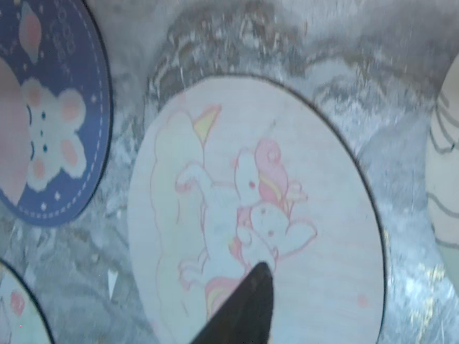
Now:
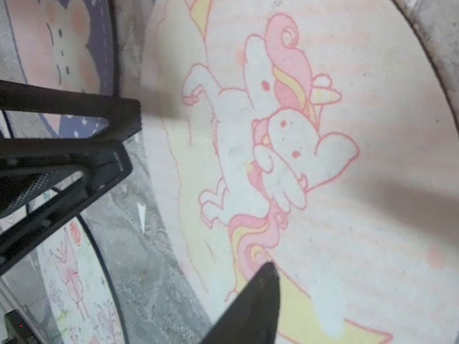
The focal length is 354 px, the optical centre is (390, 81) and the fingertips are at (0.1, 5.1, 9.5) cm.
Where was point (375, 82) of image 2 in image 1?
[330, 191]
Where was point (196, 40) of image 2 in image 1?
[195, 145]
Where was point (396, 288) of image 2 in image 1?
[336, 323]
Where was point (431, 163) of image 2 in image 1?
[362, 242]
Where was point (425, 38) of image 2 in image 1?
[364, 170]
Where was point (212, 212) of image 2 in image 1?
[191, 276]
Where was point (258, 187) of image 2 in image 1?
[237, 256]
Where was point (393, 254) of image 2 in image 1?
[335, 300]
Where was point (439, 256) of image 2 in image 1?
[365, 300]
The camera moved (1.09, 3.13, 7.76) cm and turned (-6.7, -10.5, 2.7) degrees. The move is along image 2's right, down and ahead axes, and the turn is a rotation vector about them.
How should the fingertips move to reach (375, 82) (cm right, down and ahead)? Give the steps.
Same point in image 1: (330, 191)
Lens distortion: small, but non-square pixels can throw off triangulation
Depth by eye ≈ 11.0 cm
Right of the camera = (x − centre x) × depth ÷ focal length = (375 − 390) × 11.0 ÷ 354 = -0.5 cm
Down from the camera = (y − centre y) × depth ÷ focal length = (82 − 81) × 11.0 ÷ 354 = 0.0 cm
Offset = (right, down, depth) − fingertips = (-0.5, 0.0, 11.0) − (0.1, 5.1, 9.5) = (-0.6, -5.1, 1.5) cm
Between the fingers? no
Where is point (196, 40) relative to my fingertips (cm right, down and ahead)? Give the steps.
Same point in image 1: (195, 145)
Lens distortion: small
Without the rotation = (195, 145) rotated by (6.7, 10.5, -2.7) degrees = (277, 106)
Disparity in x = 277 − 196 = 81 px
Pixels from centre = 277 − 390 = -113 px
Depth = (focal length × move right − pixels from centre × move ahead) ÷ disparity = (354 × 1.09 − (-113) × 7.76) ÷ 81 = (385.86 − (-876.88)) ÷ 81 = 1262.74 ÷ 81 = 15.6 cm
Right of the camera = (x − centre x) × depth ÷ focal length = (196 − 390) × 15.6 ÷ 354 = -8.5 cm
Down from the camera = (y − centre y) × depth ÷ focal length = (40 − 81) × 15.6 ÷ 354 = -1.8 cm
Offset = (right, down, depth) − fingertips = (-8.5, -1.8, 15.6) − (0.1, 5.1, 9.5) = (-8.6, -6.9, 6.1) cm
Between the fingers? no
